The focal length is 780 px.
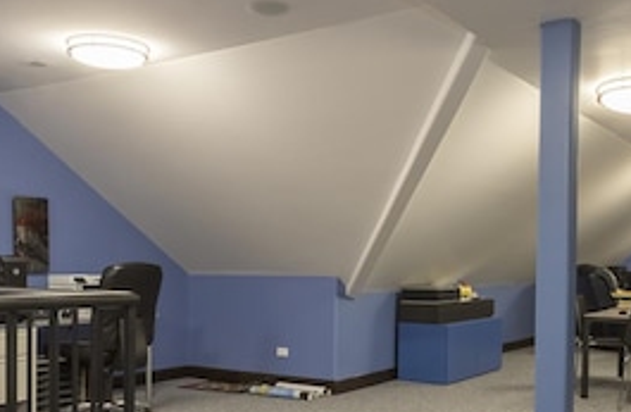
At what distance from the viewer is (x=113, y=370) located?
18.9 ft

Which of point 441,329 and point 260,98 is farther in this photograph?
point 441,329

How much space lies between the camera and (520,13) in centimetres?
389

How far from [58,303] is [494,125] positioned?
4432mm

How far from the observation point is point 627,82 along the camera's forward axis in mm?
5162

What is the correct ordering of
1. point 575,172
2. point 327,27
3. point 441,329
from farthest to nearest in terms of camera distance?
point 441,329 → point 327,27 → point 575,172

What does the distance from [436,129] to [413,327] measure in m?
2.70

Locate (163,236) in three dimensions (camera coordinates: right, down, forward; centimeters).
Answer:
(-144, 31, 743)

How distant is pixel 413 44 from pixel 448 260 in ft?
11.6

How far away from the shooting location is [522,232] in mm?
8491

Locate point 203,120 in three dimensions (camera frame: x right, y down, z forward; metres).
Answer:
(-0.81, -0.61, 5.82)

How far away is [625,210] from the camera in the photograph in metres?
10.4

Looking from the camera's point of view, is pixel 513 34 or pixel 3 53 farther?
pixel 3 53

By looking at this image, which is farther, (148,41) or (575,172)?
(148,41)

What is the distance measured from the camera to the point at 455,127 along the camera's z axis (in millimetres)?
5557

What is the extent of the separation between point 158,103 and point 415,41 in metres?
2.08

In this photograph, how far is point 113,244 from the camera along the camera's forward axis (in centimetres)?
718

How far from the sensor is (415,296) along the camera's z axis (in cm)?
758

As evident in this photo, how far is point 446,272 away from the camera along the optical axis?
26.8 feet

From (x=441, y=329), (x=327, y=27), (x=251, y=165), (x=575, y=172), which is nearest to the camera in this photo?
(x=575, y=172)

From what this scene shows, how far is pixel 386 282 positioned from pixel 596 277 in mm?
3879

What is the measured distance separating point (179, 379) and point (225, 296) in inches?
36.7

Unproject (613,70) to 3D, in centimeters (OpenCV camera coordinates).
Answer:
(189, -85, 502)
